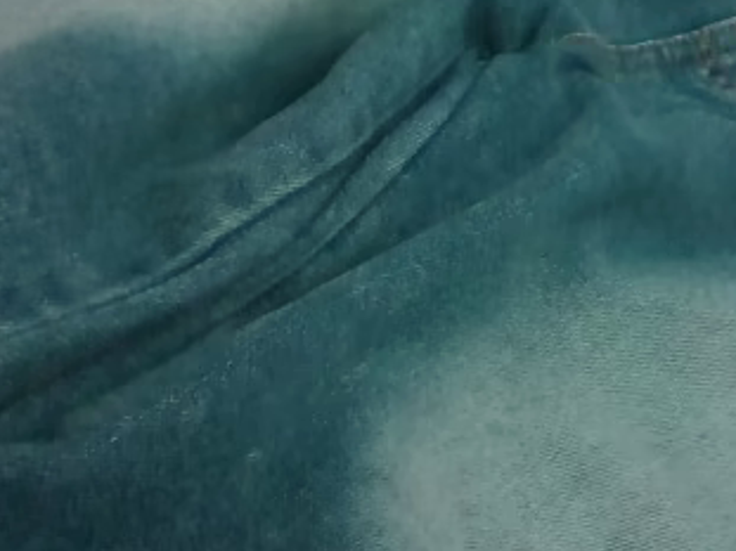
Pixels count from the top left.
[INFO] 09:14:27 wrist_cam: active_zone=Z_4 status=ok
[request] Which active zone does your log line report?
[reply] The log line reports the active zone as Z_4.
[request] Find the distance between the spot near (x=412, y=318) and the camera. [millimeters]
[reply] About 293 mm from the camera.
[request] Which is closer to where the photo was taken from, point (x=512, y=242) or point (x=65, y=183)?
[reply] Point (x=65, y=183) is nearer the lens.
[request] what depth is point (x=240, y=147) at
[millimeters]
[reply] It's 298 mm away.
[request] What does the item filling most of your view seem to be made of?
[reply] Denim fabric
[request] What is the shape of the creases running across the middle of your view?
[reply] Long, narrow diagonal ridges
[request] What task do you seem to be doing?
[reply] Possibly handling or folding a garment
